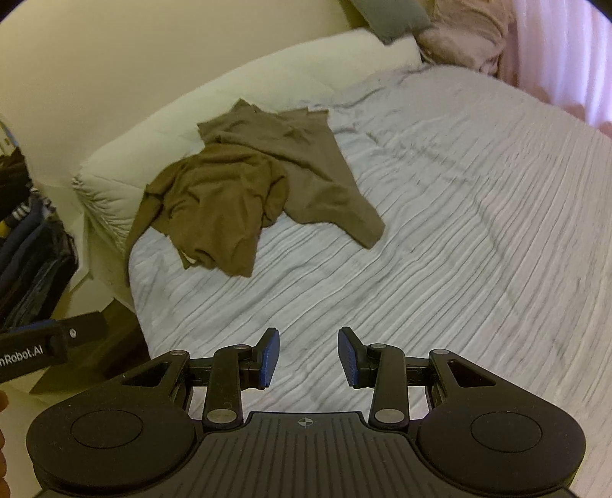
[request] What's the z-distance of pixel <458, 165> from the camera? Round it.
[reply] about 60 cm
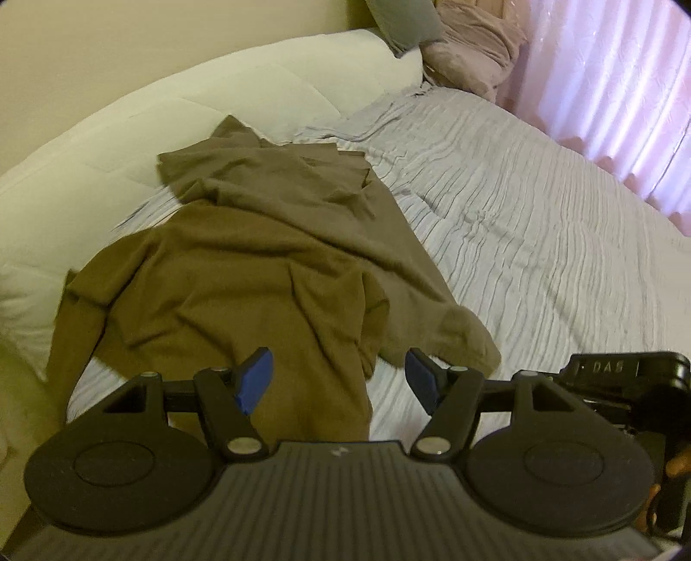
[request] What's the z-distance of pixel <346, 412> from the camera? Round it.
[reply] about 30 cm
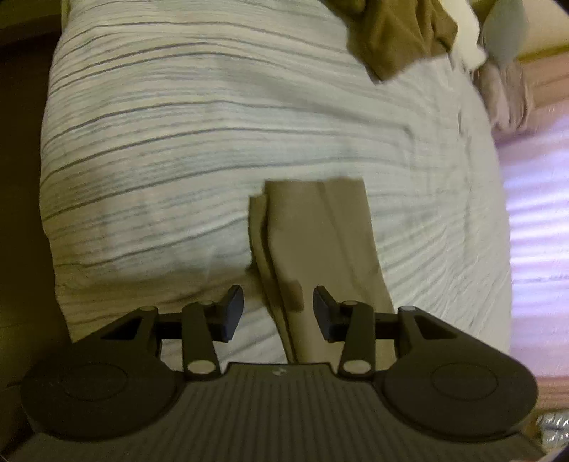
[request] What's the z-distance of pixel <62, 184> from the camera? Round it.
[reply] about 10 cm
